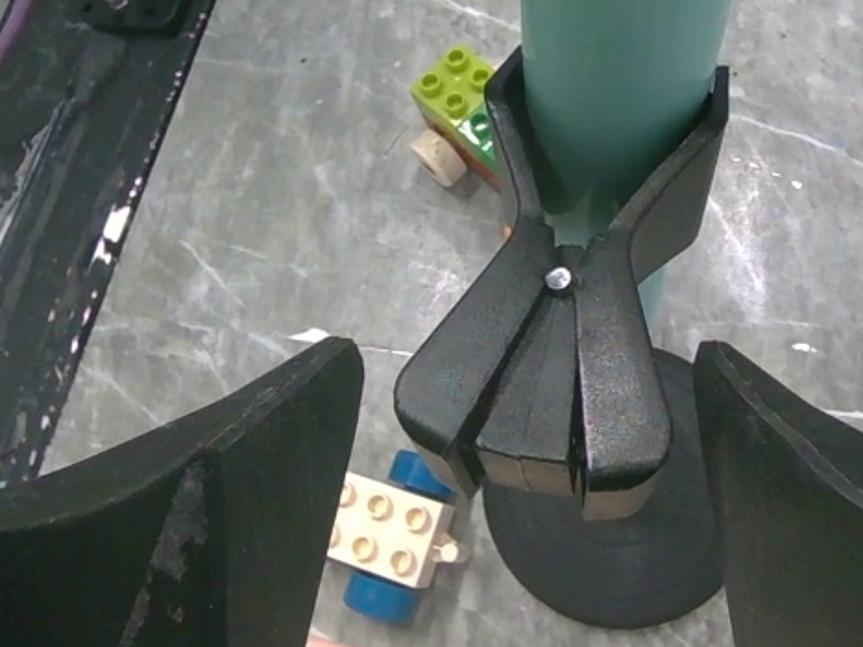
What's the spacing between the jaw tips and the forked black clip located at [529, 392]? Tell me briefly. 0.9 in in a straight line.
